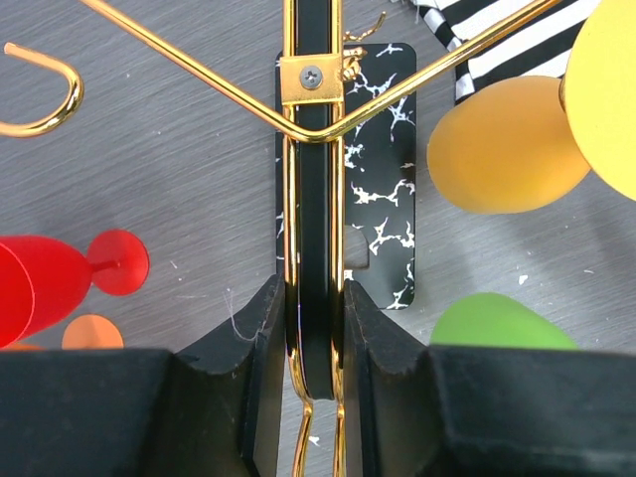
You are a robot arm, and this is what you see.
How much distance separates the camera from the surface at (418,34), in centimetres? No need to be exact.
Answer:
That's 39 centimetres.
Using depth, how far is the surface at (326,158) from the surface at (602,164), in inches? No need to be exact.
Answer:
About 3 inches, straight-line.
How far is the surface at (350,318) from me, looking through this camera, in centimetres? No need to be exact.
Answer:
Looks like 10 centimetres.
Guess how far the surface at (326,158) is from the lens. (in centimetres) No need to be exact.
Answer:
Roughly 13 centimetres from the viewpoint.
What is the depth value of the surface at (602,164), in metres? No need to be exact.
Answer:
Its depth is about 0.12 metres.
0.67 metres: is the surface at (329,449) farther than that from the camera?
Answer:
no
